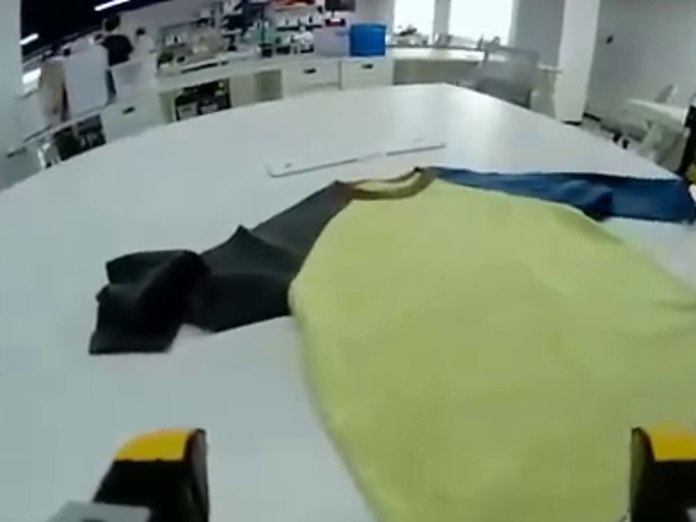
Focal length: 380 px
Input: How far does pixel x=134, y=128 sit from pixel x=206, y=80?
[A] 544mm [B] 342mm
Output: A
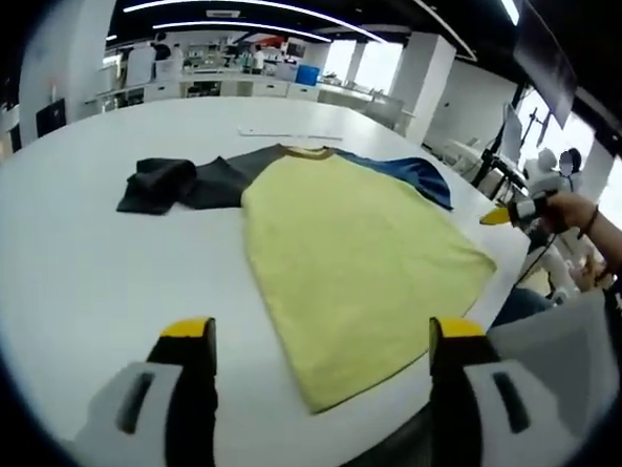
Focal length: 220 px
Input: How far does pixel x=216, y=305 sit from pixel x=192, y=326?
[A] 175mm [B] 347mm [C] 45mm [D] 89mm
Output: D
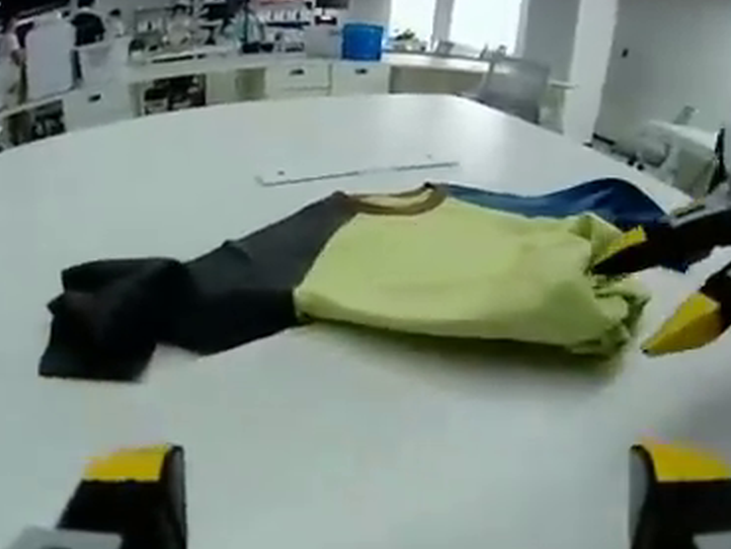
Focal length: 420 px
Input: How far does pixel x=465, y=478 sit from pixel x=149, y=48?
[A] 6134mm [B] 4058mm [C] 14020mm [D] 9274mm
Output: A
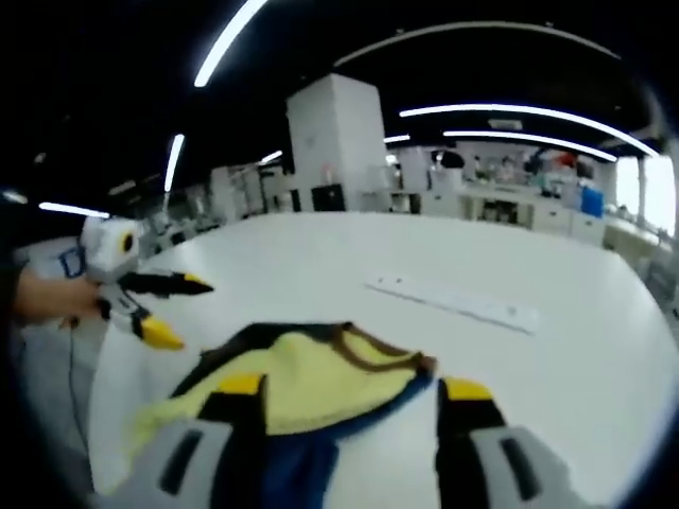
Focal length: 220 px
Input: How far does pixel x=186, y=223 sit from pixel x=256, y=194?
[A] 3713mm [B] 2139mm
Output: B
